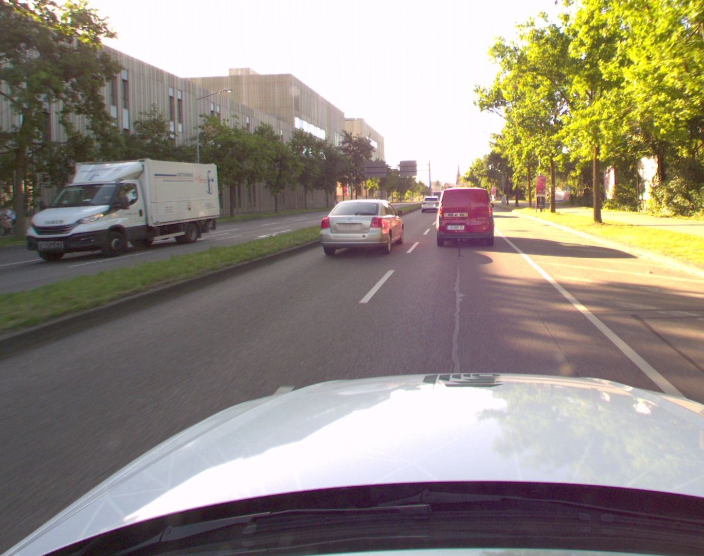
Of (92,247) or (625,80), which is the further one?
(92,247)

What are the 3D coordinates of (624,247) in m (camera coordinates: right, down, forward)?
(7.60, -0.71, 12.00)

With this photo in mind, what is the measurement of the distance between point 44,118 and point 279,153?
101 feet

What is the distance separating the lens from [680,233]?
43.5ft

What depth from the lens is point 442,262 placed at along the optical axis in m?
10.6

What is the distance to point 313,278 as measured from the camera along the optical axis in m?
9.23

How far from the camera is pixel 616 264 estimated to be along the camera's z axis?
9268mm

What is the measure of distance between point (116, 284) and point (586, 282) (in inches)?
282

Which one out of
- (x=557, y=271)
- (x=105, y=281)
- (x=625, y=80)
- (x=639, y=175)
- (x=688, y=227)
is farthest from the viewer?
(x=639, y=175)

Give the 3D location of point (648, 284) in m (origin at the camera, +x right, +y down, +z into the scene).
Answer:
(4.94, 0.18, 7.18)

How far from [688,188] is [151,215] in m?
22.7

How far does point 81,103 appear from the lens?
24.9 metres

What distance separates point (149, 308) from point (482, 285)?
193 inches

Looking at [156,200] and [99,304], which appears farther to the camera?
[156,200]

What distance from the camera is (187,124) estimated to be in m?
49.5

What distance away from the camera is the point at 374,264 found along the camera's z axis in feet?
35.9

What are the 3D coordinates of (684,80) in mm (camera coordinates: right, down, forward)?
(7724, -4432, 9132)

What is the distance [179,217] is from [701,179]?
23.8 metres

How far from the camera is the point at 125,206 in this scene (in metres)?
15.1

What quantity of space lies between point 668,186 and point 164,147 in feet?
101

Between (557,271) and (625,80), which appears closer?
(557,271)

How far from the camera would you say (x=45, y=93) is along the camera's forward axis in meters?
20.3

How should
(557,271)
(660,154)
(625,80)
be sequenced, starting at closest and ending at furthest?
(557,271) < (625,80) < (660,154)
